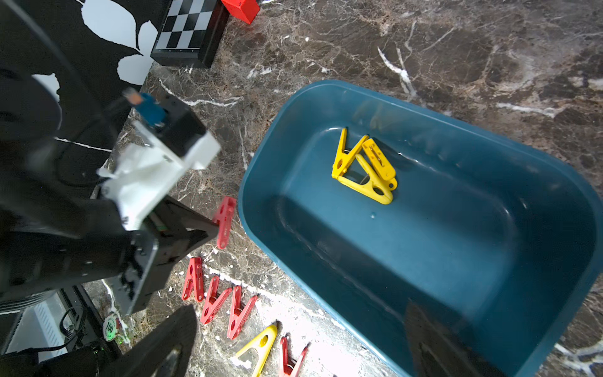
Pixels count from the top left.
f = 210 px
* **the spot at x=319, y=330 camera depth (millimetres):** 230
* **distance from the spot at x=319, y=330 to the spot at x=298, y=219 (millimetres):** 115
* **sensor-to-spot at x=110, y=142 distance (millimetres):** 488
